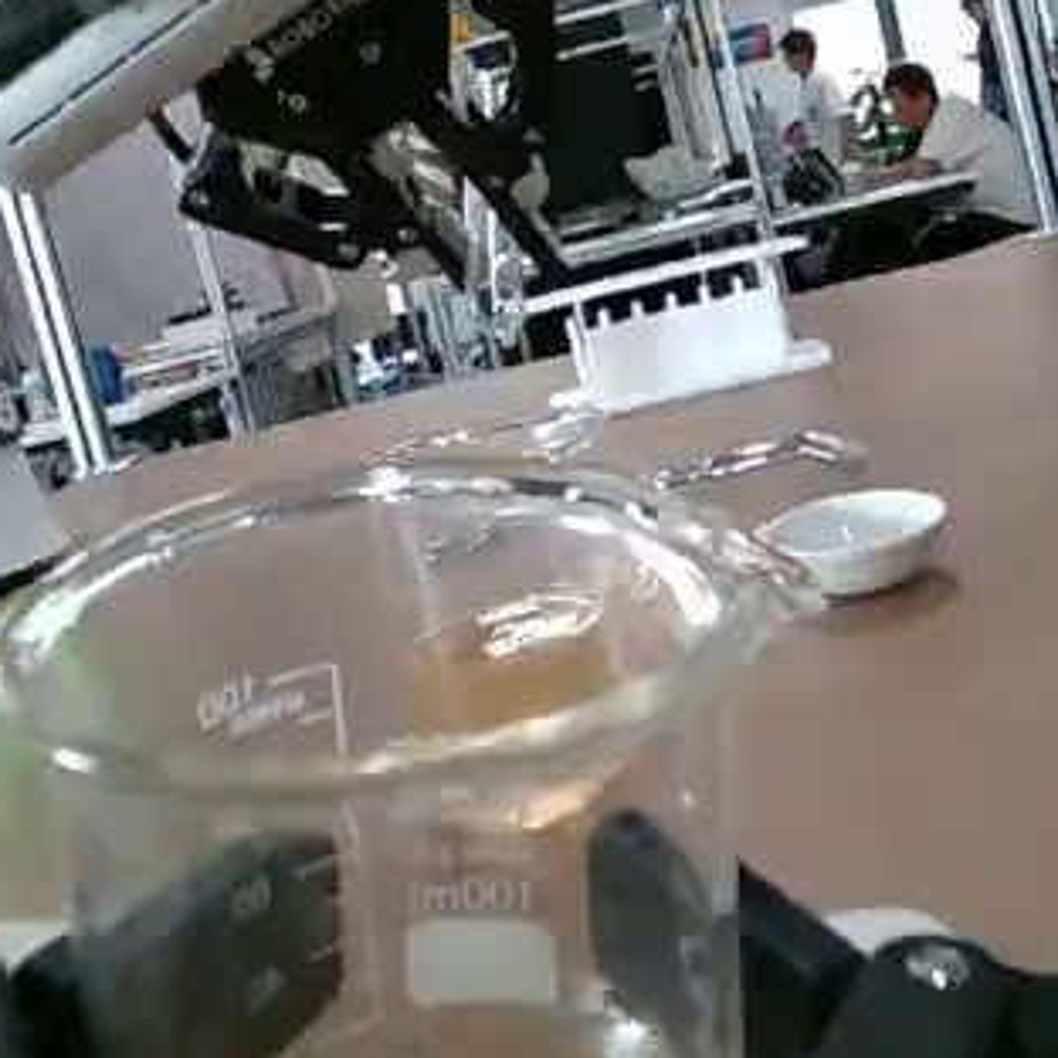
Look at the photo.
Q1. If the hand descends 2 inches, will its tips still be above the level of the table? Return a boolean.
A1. true

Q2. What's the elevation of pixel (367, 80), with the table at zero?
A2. roughly 8.2 inches

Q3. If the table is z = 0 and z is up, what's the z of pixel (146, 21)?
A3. roughly 8.8 inches

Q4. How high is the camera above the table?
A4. roughly 6.3 inches

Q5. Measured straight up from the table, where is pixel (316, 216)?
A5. roughly 6.9 inches

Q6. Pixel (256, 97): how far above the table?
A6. roughly 8.2 inches

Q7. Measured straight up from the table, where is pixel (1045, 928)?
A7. roughly 0.0 inches

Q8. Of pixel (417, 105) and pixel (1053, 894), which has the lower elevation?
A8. pixel (1053, 894)

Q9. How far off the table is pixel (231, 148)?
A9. roughly 7.9 inches

